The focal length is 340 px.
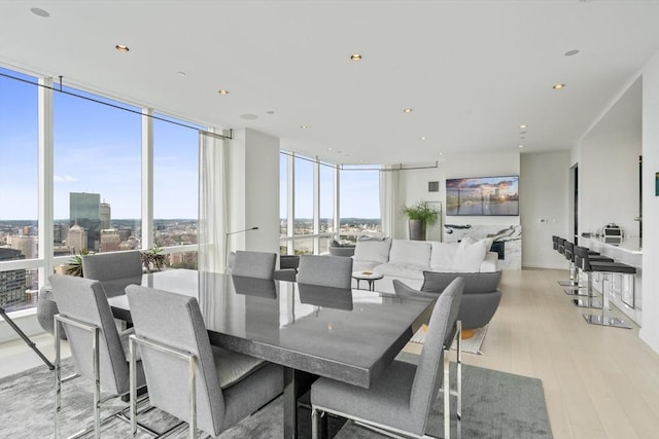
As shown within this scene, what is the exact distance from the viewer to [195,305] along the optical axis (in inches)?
53.1

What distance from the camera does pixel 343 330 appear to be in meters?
1.54

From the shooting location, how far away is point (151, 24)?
269 centimetres

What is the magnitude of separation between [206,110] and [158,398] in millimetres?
4359

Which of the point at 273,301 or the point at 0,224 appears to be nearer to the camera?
the point at 273,301

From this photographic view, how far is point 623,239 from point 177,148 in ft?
23.5

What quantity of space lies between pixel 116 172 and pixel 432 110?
14.7 feet

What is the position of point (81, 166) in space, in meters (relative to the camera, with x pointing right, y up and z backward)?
(-3.05, 0.66, -4.25)

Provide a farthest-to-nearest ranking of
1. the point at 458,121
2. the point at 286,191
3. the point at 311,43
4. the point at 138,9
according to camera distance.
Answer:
the point at 286,191 → the point at 458,121 → the point at 311,43 → the point at 138,9

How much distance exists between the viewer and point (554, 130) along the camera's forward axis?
239 inches

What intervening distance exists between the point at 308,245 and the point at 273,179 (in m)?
2.69

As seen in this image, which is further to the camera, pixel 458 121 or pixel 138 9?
pixel 458 121

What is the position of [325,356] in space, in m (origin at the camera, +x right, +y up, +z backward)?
(-0.01, -0.50, -1.26)

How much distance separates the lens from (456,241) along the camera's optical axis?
28.2 ft

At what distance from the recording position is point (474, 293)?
3.23m

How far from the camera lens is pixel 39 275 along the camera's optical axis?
3.86 metres

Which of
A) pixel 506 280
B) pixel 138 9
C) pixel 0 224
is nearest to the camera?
pixel 138 9

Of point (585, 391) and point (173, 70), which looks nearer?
point (585, 391)

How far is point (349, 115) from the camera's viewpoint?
528cm

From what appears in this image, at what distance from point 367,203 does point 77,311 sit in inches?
360

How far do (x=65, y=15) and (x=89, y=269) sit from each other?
76.3 inches

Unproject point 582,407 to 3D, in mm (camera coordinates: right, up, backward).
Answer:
(1708, -1273, -2328)

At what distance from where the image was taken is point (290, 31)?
9.24ft
